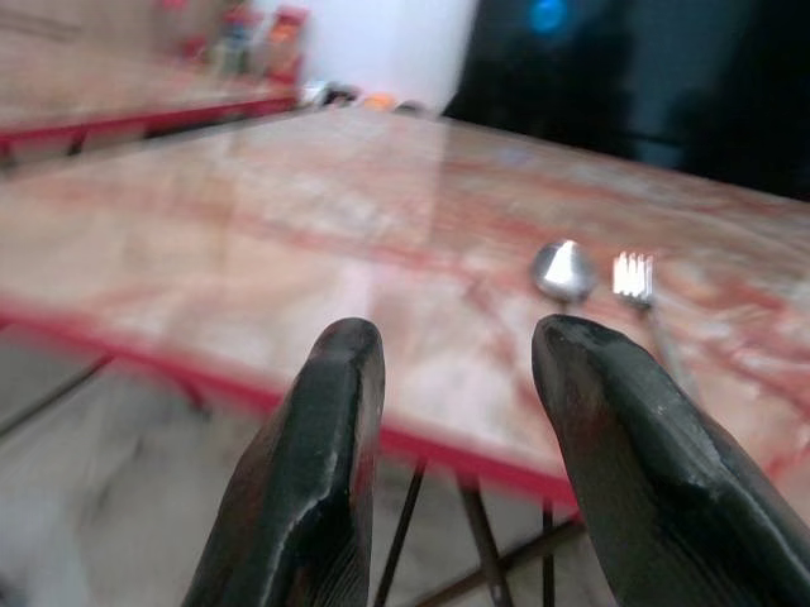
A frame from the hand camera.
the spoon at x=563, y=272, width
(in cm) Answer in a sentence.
The true width of the spoon at x=563, y=272 is 4.6 cm.
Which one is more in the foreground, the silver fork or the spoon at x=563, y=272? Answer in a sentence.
Checking the silver fork against the spoon at x=563, y=272, the one with less depth is the spoon.
